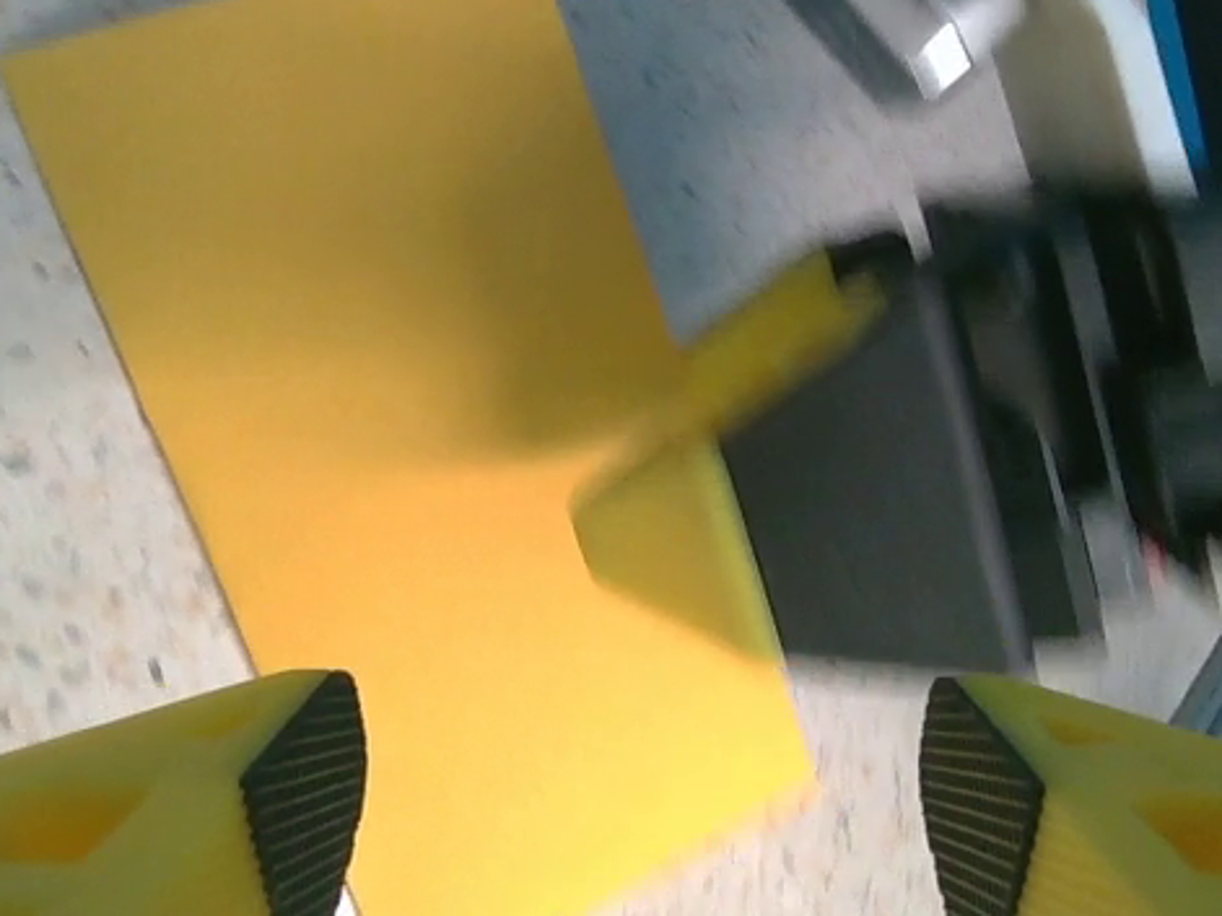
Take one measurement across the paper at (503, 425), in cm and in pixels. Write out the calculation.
True size ~ 9.9 cm
Opposite edges: (200, 529), (679, 365)
Size in the image = sqrt((679 - 200)**2 + (529 - 365)**2) = 506 px
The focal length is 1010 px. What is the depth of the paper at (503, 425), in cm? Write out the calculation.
Distance = focal length * true size / size in the image = 1010 * 9.9 / 506 = 19.8 cm
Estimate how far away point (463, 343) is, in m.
0.200
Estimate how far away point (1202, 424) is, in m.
0.130
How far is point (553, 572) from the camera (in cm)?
20.9
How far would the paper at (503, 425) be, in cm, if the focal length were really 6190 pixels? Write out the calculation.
Distance = focal length * true size / size in the image = 6190 * 9.9 / 506 = 121.1 cm
